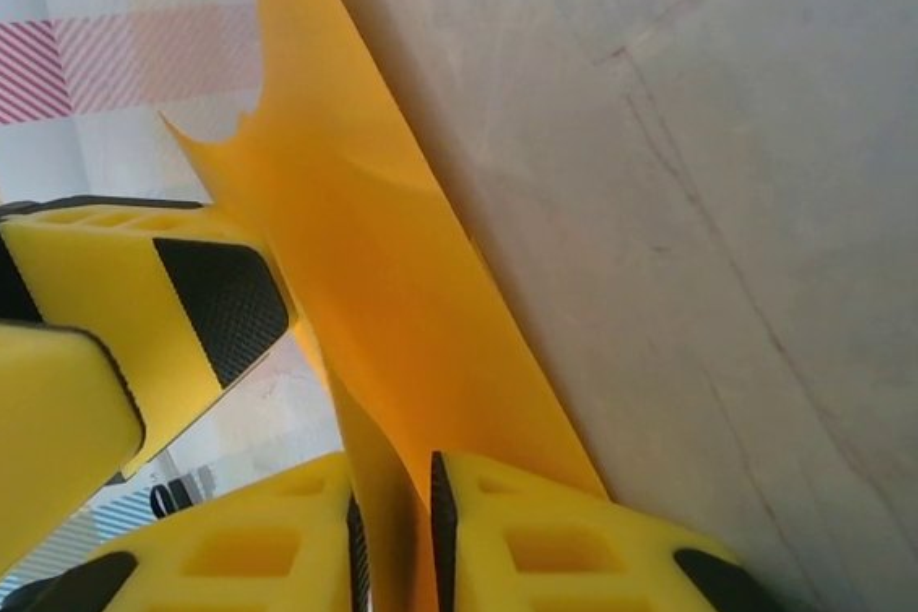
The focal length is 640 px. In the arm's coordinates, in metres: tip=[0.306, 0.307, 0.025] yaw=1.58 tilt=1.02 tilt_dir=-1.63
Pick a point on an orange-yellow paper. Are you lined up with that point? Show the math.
Orange-yellow paper: at (396, 296)
Going straight down, the gripper lands at: (401, 483)
Offset right in the image ~ -0.013 m
Offset up in the image ~ 0.022 m
Image right, in the arm's axes = (cos(yaw), sin(yaw)) = (cos(1.58), sin(1.58)) = (-0.009, 1.000)
Image up, in the arm's axes = (-sin(yaw), cos(yaw)) = (-1.000, -0.009)
Move = offset right * image right + offset up * image up = -0.013 * (-0.009, 1.000) + 0.022 * (-1.000, -0.009) = (-0.022, -0.013) m
New position = tip + move = (0.306, 0.307) + (-0.022, -0.013) = (0.284, 0.294) m
Distance to move = sqrt((-0.022)**2 + (-0.013)**2) = 0.026 m
Lined up (within 0.02 m)? 0.026 >= 0.02, so no
